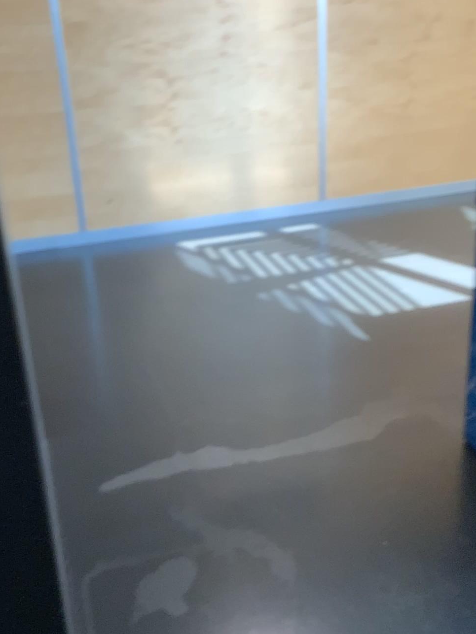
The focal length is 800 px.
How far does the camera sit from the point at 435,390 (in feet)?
10.2

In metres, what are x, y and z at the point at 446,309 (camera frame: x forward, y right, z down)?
(3.85, 1.01, -0.04)

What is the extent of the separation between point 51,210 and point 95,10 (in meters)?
1.22

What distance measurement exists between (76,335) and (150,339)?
14.5 inches

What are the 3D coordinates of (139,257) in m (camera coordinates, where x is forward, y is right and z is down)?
(4.76, -0.59, -0.35)

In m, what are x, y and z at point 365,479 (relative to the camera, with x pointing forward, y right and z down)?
(2.62, 0.42, 0.53)

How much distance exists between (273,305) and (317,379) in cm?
77

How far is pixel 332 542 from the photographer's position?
2.35 metres

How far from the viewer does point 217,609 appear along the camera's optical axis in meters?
2.13

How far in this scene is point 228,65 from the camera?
489cm

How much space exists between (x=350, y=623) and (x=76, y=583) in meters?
0.75

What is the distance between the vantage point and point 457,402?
305 centimetres

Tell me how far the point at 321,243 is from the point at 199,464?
2.48 meters

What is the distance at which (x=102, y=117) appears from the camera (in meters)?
4.79

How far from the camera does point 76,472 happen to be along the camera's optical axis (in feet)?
8.99

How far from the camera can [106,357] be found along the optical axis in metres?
3.52

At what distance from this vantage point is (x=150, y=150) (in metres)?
4.95
